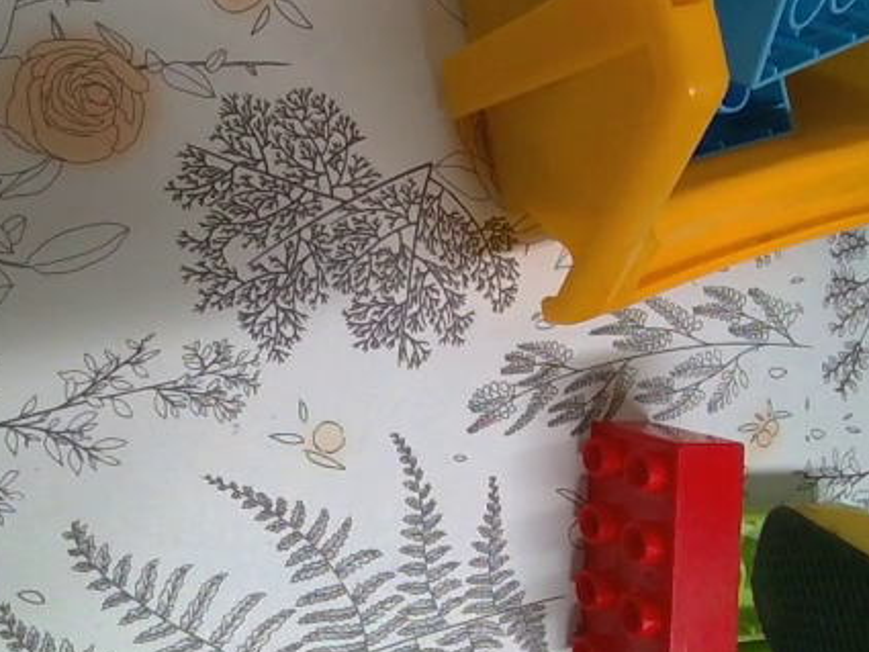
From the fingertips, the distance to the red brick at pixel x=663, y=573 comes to 11 cm.
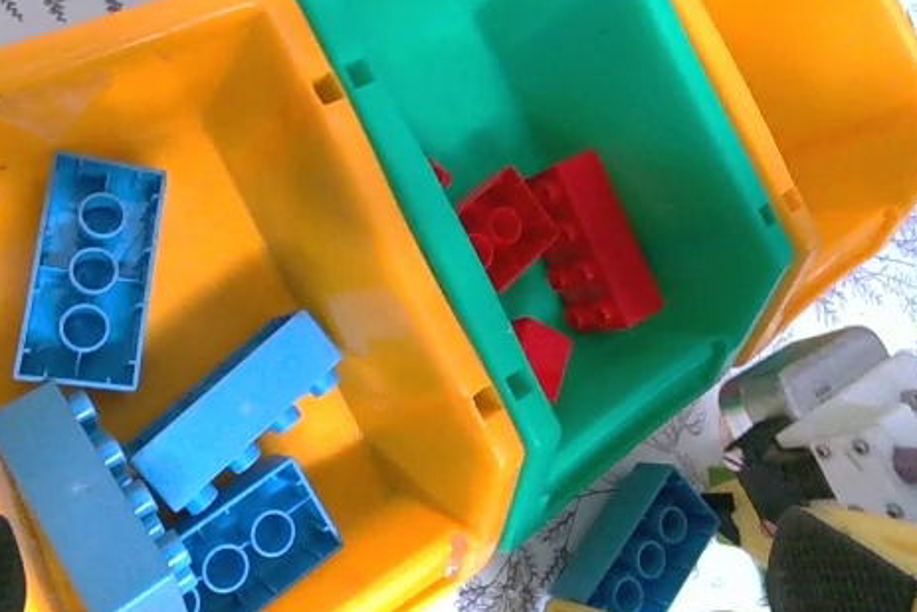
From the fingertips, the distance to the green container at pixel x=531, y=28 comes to 23 cm.
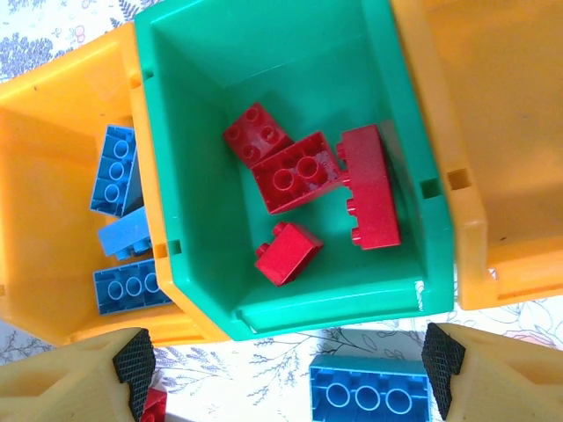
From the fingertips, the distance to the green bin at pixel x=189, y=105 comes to 15 cm.
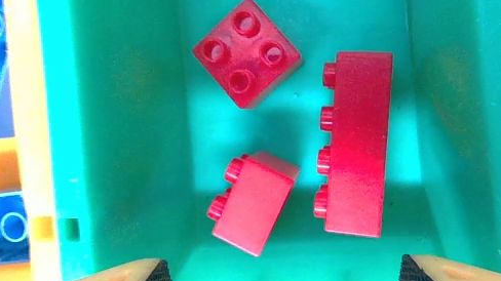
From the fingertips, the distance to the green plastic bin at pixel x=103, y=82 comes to 7 cm.
